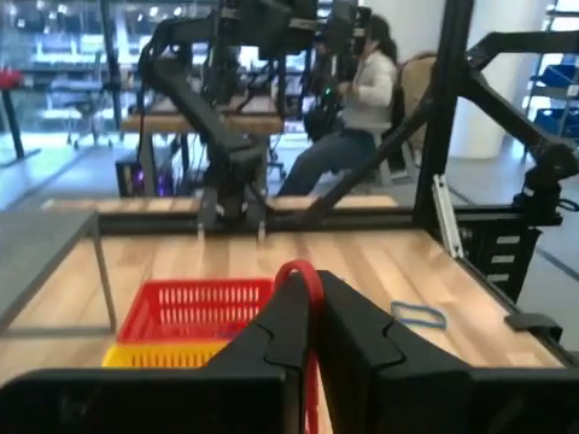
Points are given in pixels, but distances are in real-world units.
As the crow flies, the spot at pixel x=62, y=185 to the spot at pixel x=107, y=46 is 1.43 m.
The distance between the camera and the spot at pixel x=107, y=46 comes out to 3.69 m.
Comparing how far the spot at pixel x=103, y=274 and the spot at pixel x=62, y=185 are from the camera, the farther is the spot at pixel x=62, y=185.
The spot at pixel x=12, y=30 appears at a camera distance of 3.65 m.
